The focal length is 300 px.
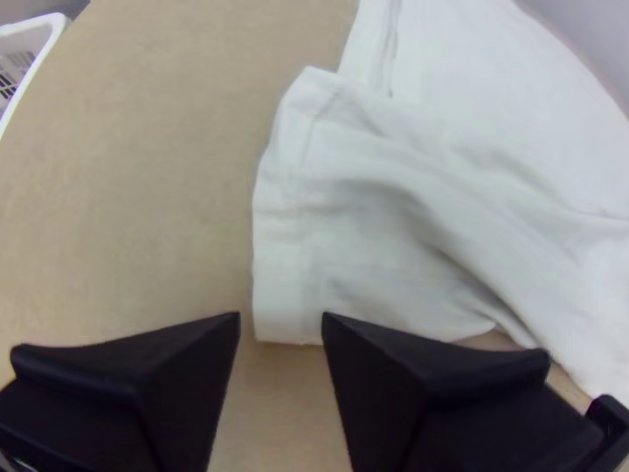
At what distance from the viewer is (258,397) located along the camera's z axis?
124 millimetres

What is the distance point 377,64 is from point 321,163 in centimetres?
8.6

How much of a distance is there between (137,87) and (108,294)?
0.391 feet

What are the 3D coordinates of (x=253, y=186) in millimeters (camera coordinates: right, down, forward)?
(-28, -23, 138)

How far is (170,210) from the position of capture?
13.2 centimetres

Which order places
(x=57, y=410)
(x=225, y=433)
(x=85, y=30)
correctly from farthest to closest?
(x=85, y=30) → (x=225, y=433) → (x=57, y=410)

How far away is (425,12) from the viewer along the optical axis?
0.584 ft

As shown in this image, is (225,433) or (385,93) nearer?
(225,433)

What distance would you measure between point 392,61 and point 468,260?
12.5 centimetres

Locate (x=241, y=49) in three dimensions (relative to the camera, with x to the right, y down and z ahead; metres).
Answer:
(-0.040, -0.112, 0.151)

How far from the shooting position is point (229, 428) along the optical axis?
4.68 inches

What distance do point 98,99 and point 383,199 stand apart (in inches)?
6.92

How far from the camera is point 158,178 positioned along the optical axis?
0.437 feet

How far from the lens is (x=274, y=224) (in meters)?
0.131

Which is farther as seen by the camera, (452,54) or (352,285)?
(452,54)

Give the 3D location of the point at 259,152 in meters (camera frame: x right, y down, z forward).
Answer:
(-0.026, -0.041, 0.142)

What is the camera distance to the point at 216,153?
0.139 metres

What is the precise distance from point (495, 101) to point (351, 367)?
19.9 cm

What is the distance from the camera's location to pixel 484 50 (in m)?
0.180

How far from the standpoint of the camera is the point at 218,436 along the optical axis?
4.63 inches

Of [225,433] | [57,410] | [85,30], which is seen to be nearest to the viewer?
[57,410]

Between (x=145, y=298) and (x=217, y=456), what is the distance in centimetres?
8.8
